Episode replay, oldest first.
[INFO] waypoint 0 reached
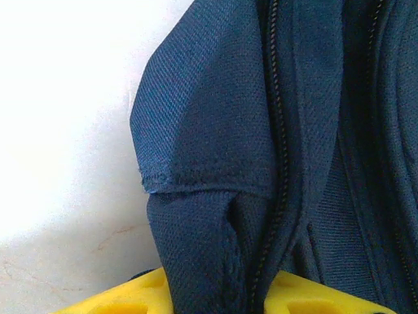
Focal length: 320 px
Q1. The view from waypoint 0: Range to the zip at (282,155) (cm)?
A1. approx. 8.0 centimeters

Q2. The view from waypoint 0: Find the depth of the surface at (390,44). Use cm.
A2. approx. 16.0 centimeters

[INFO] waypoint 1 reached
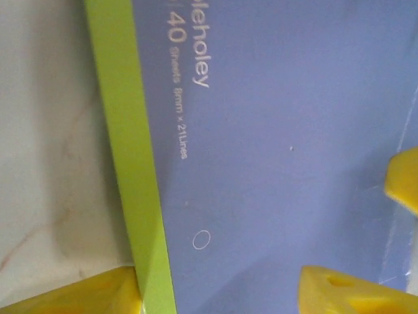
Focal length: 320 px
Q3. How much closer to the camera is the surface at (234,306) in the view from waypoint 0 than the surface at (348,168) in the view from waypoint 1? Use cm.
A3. 6.2 centimeters

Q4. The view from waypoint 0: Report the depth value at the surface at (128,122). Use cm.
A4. approx. 13.9 centimeters

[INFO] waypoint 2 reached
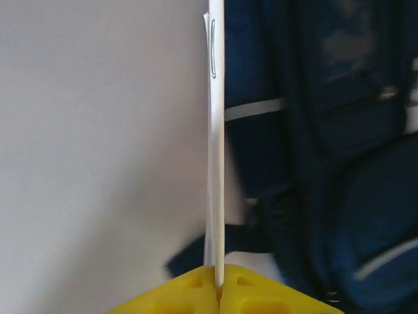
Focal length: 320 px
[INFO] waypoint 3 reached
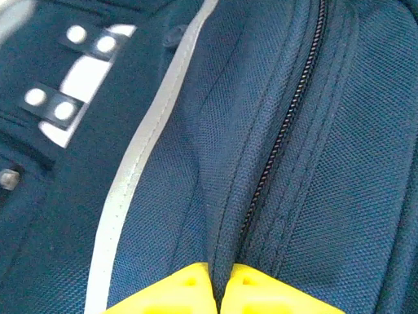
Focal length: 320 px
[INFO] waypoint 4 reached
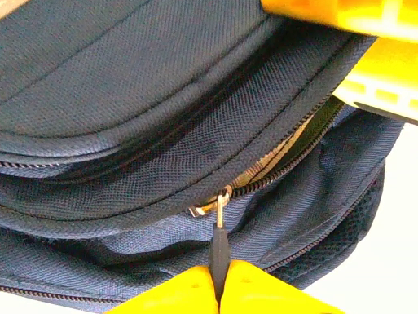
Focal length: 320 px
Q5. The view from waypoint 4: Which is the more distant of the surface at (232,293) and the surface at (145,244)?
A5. the surface at (145,244)

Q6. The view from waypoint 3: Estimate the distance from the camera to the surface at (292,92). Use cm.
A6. approx. 9.1 centimeters

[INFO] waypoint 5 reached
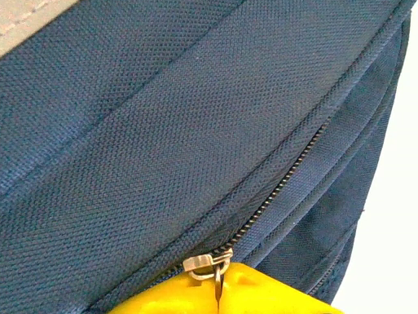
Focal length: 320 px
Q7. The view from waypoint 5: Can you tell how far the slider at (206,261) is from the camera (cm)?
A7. approx. 7.7 centimeters

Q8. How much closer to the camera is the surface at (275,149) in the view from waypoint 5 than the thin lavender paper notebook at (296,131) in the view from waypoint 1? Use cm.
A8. 2.1 centimeters

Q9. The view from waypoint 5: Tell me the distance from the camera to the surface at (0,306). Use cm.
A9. approx. 6.2 centimeters

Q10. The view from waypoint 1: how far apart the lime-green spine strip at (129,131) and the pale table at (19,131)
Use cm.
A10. approx. 2.3 centimeters

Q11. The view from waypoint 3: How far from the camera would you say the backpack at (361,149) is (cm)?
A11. approx. 9.3 centimeters

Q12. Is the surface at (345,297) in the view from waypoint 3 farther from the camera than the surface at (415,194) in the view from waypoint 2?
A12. no

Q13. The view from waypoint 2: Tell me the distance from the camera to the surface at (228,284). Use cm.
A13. approx. 7.7 centimeters

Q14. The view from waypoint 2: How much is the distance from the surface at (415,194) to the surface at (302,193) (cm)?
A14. approx. 14.7 centimeters

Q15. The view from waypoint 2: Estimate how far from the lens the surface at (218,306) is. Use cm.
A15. approx. 6.7 centimeters

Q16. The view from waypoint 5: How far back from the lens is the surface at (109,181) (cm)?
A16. approx. 7.1 centimeters

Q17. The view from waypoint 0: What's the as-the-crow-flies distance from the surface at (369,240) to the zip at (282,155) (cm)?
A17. approx. 11.0 centimeters

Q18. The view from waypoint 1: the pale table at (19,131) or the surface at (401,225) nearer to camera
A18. the pale table at (19,131)

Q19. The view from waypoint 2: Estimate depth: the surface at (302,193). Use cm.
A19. approx. 29.3 centimeters

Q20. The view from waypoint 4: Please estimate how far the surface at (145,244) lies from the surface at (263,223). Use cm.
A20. approx. 5.6 centimeters

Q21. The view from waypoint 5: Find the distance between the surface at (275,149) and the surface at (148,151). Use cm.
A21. approx. 3.4 centimeters

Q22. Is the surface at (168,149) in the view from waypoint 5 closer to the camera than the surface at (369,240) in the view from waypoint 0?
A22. yes

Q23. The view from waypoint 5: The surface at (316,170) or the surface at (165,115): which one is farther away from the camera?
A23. the surface at (316,170)

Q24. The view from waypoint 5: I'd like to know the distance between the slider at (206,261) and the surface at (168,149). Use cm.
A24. approx. 2.9 centimeters

